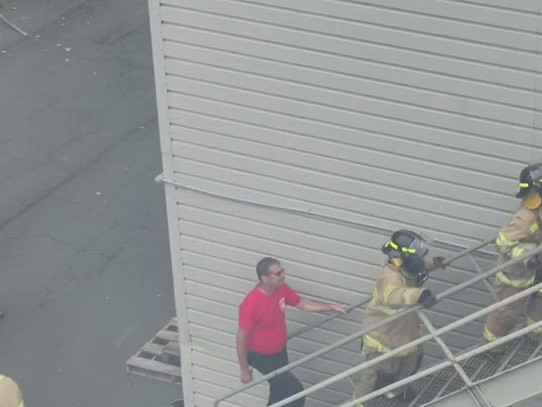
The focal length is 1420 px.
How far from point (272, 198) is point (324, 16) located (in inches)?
59.9

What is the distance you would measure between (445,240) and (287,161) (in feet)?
4.24

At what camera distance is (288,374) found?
10682 millimetres

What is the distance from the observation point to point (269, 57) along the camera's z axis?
996 cm

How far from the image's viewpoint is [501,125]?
9.27 meters

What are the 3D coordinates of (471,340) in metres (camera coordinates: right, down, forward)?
(1.40, 0.96, 9.91)

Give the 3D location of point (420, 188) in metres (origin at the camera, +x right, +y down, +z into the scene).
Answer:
(1.03, -0.10, 9.77)

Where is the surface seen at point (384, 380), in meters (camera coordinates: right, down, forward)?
(0.80, 1.24, 10.00)

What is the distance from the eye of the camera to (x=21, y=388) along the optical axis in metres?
12.6

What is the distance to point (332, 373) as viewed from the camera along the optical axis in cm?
1087

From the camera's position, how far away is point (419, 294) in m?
9.44

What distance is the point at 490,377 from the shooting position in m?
8.81

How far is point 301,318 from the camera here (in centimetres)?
1086

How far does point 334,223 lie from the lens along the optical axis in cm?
1027
